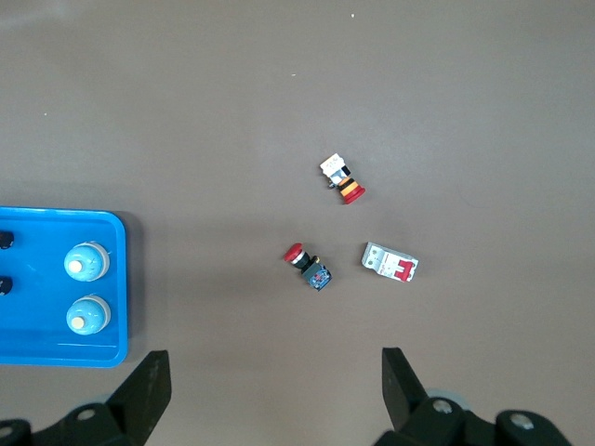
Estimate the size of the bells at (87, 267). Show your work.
Physical size ≈ 6.4 cm
Edges: (87, 242), (87, 282)
Size in pixels = 282 − 242 = 40 px
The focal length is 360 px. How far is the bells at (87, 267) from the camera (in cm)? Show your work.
Distance from the camera = focal length × physical size ÷ size in pixels = 360 × 6.4 ÷ 40 = 57.6 cm
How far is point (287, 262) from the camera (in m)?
0.601
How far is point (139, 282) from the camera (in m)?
0.609
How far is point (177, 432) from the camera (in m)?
0.642
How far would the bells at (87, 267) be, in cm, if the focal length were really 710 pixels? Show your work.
Distance from the camera = focal length × physical size ÷ size in pixels = 710 × 6.4 ÷ 40 = 113.6 cm
